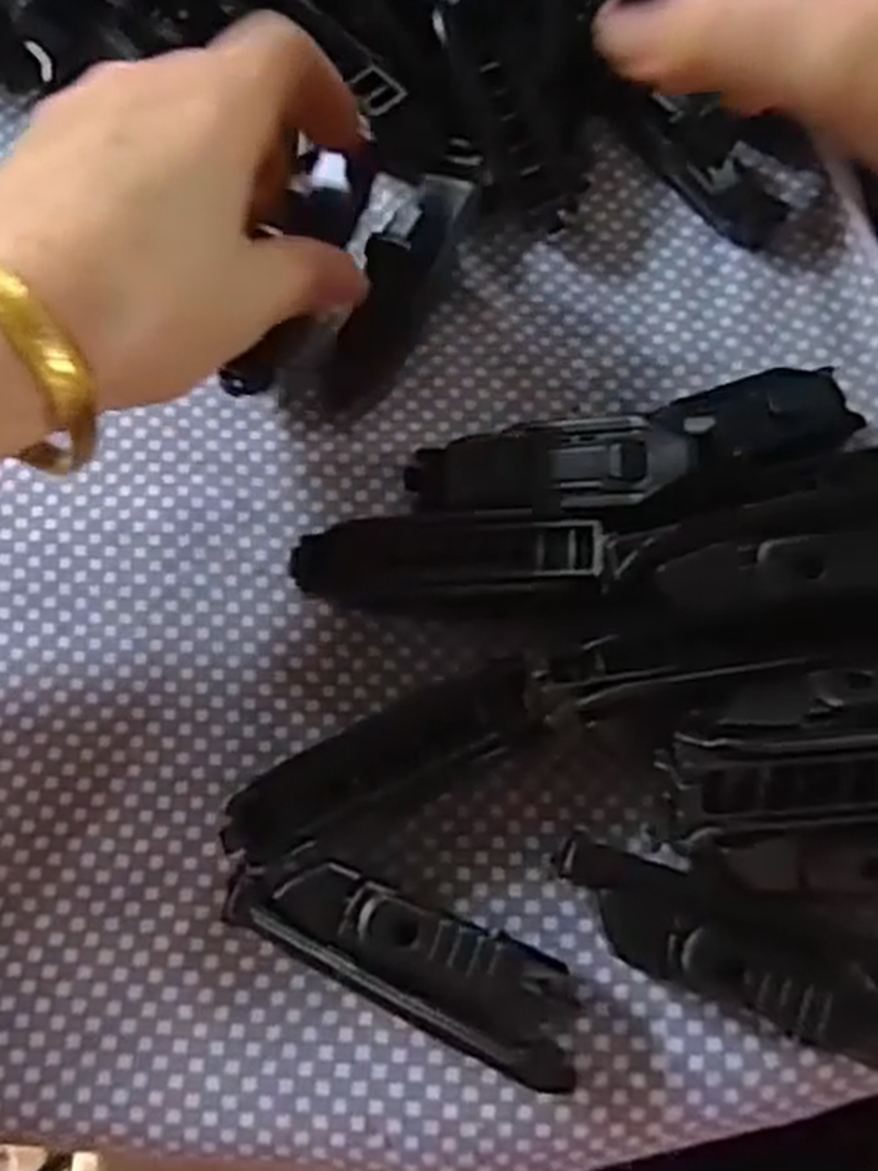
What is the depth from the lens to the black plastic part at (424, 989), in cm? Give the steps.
Edges: (229, 880), (574, 1064)
Physical size across the line of sight ≈ 8.4 cm
Apparent size = √((574 - 229)² + (1064 - 880)²) = 391 px
Focal length ≈ 1110 px
Distance from the camera = focal length · physical size / apparent size = 1110 · 8.4 / 391 = 23.8 cm
